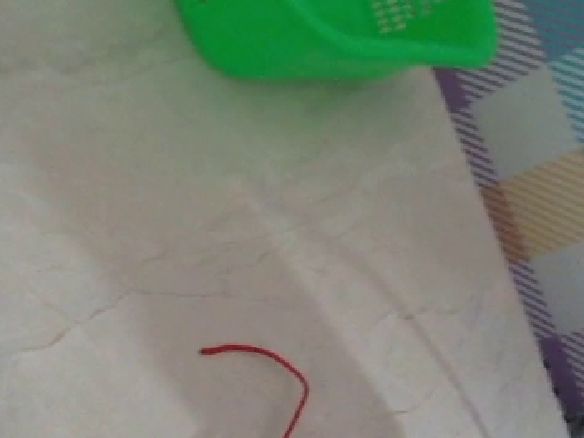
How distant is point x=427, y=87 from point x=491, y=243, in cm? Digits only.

15.7

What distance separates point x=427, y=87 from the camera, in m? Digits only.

0.618

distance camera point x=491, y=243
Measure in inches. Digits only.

24.0

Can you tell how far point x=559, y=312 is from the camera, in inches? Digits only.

26.6

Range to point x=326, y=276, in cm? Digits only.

42.7

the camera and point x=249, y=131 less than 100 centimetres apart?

Yes

